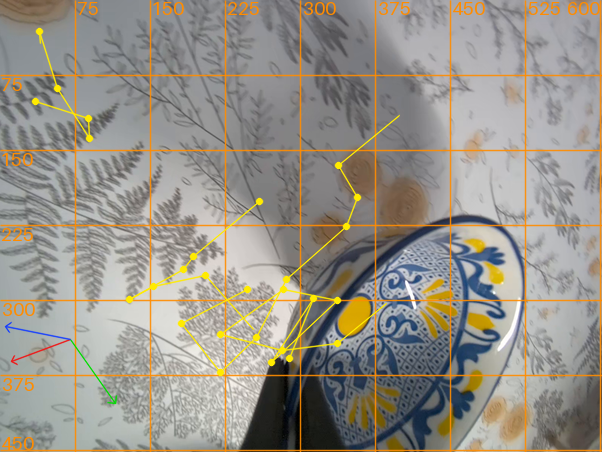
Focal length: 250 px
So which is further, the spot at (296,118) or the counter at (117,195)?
spot at (296,118)
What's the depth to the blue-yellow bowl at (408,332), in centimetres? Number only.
14.2
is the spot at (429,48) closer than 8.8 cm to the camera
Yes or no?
no
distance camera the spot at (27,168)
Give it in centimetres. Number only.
10.6
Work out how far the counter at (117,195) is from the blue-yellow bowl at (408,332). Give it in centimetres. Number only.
16.5
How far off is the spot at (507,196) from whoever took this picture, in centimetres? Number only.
20.7
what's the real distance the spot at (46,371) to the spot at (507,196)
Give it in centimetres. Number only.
31.6
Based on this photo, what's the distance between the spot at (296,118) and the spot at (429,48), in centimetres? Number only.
9.7
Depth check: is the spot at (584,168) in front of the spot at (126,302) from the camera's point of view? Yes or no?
no
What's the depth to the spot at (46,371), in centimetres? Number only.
12.2
